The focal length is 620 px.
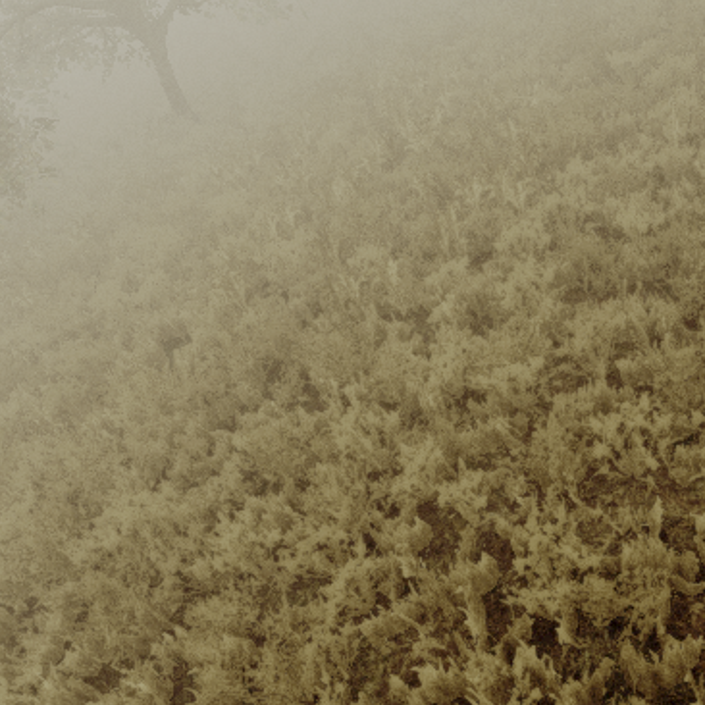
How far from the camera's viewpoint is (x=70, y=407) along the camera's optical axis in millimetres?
7691

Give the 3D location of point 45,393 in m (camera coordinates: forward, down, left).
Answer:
(7.65, 0.44, 3.53)

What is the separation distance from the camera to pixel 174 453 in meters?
6.21

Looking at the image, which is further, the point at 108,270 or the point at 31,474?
the point at 108,270

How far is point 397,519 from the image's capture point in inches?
180

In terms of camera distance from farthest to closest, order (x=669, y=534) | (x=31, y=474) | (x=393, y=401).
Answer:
(x=31, y=474) → (x=393, y=401) → (x=669, y=534)

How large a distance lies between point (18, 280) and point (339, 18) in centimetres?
1398

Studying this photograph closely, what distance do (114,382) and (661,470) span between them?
5.52m

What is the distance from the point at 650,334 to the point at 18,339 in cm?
847

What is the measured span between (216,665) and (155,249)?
654 centimetres

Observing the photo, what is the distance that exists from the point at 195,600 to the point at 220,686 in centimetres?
95

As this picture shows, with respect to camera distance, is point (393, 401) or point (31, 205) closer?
point (393, 401)

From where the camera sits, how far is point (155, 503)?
5.30 metres

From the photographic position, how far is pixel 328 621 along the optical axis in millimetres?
3942

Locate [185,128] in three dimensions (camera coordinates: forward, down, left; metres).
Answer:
(15.77, -5.76, 4.17)

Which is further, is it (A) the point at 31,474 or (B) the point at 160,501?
(A) the point at 31,474

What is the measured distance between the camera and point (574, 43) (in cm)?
987

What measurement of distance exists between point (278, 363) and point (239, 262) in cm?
183

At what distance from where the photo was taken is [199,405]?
246 inches

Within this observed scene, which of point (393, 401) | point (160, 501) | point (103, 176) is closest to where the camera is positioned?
point (160, 501)

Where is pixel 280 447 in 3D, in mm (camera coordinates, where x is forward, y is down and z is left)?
(5385, 782, 583)

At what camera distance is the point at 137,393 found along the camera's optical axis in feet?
21.7

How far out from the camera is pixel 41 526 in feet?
18.2
